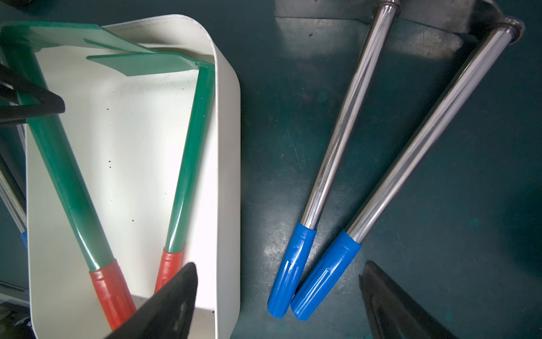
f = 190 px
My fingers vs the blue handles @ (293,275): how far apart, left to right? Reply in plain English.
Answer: With respect to the gripper tips, the lateral displacement of the blue handles @ (293,275) is 0.9 in right.
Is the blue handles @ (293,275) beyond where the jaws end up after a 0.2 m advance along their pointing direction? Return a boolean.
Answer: false
